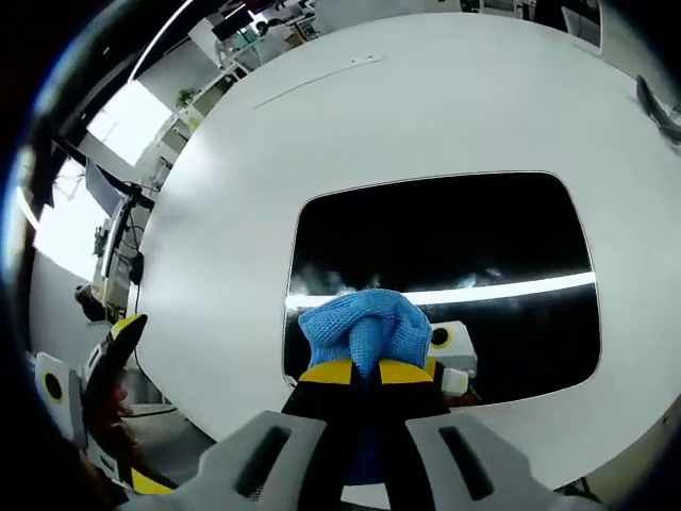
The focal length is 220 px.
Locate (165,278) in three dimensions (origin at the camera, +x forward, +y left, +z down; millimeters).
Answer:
(285, 323, 34)

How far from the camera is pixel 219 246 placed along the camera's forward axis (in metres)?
0.239

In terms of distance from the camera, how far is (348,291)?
155 mm

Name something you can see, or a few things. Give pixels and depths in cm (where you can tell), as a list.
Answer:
- bunched blue cleaning cloth (364, 326): 10.3 cm
- dark rectangular mirror (447, 256)
- round white table (426, 106): 19.8 cm

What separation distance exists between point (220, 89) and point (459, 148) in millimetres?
4382

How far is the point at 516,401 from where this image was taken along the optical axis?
0.092 m

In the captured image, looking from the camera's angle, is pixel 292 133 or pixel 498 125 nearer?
pixel 498 125

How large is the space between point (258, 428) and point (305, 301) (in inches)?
4.66

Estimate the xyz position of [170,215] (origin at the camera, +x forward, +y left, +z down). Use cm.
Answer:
(36.6, 40.0, -9.5)

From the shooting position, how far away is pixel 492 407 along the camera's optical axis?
0.321 ft

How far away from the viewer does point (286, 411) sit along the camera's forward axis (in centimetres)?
6.1

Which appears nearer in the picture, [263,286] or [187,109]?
[263,286]

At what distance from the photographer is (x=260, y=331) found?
177 mm

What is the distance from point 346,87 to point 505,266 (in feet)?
1.074

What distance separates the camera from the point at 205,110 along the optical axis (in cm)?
241.5

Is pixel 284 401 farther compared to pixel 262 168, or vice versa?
pixel 262 168

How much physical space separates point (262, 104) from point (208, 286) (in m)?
0.399

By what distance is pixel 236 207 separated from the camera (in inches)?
9.90
